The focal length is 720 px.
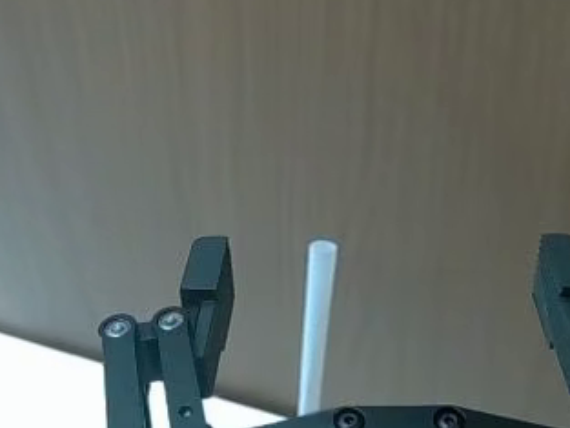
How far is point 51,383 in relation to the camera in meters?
0.46

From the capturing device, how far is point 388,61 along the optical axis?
0.874ft

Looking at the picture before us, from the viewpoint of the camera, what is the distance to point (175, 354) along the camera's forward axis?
15.2cm

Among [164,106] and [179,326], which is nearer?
[179,326]

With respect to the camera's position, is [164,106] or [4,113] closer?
[164,106]

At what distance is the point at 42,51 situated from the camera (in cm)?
32.7

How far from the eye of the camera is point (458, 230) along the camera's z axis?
295 millimetres

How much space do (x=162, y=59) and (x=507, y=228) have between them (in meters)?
0.16

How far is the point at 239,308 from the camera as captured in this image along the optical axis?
14.58 inches

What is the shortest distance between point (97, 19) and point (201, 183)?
0.09 meters

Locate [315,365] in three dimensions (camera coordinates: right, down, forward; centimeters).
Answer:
(0.9, 4.4, 21.2)

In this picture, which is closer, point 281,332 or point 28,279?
point 281,332

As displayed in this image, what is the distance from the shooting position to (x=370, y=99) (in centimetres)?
27.8

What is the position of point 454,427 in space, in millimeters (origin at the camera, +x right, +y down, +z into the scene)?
(31, 39, 133)

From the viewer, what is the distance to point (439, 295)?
12.51 inches

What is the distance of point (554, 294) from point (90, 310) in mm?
310

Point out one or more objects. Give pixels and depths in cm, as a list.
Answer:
- straw [315, 325]: 20.9 cm

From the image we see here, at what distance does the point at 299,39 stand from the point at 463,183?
86mm
